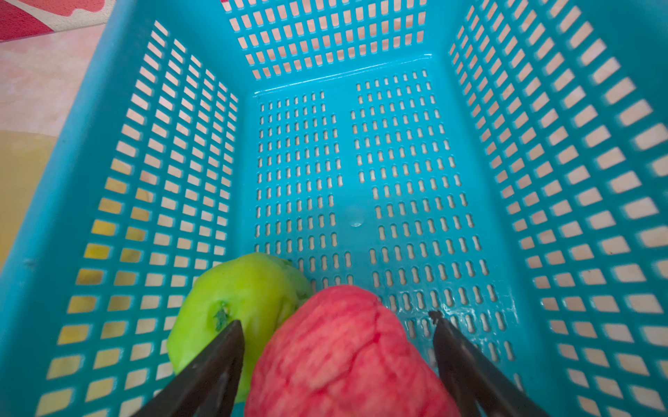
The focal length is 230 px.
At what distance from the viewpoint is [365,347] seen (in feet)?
0.251

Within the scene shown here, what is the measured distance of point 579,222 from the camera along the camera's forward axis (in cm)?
11.1

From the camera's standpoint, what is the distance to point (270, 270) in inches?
4.71

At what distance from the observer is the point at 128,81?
136 millimetres

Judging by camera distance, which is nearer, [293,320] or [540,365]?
[293,320]

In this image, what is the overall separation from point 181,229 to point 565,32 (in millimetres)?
238

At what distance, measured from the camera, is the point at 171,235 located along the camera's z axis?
0.141 metres

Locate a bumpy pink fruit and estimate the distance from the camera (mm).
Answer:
(343, 353), 75 mm

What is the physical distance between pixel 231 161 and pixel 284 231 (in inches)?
3.00

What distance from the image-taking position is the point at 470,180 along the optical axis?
0.176 metres

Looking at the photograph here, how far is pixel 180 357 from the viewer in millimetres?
102

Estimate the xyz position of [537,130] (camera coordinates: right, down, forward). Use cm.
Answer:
(11.2, -3.5, 13.0)

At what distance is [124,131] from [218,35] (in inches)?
4.62

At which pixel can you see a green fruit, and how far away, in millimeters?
(245,288), 109 millimeters

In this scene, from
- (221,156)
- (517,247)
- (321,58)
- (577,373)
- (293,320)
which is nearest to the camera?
(293,320)

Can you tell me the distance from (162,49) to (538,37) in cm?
23.2

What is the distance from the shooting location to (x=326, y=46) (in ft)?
0.707

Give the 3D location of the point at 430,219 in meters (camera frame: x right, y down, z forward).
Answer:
(0.070, 0.014, 0.173)

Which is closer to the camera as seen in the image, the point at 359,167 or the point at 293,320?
the point at 293,320
